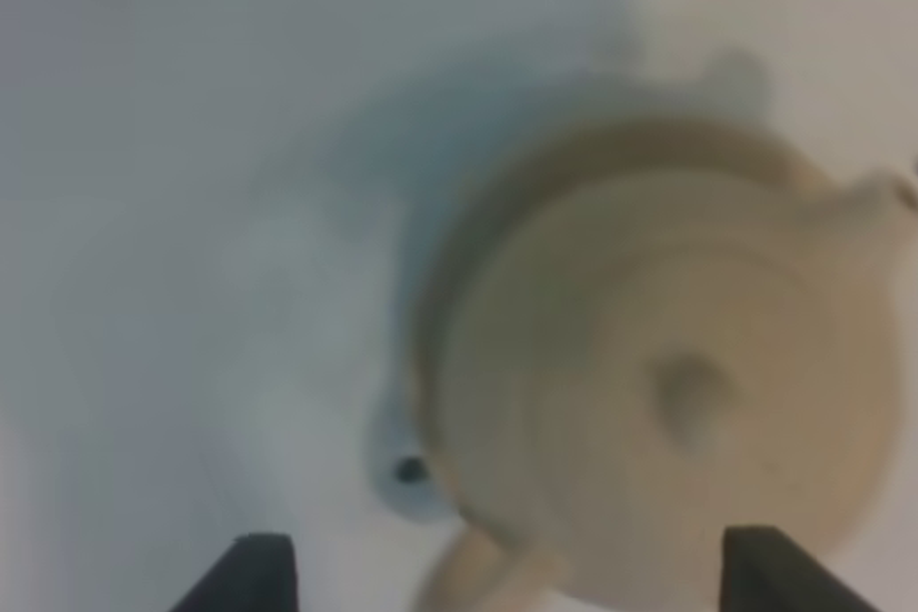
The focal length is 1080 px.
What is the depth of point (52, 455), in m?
0.257
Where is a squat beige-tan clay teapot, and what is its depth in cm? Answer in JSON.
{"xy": [656, 360], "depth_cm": 19.7}
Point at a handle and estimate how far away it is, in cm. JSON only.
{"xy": [482, 588], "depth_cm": 21.5}
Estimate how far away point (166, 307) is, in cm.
25.3
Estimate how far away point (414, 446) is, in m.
0.256
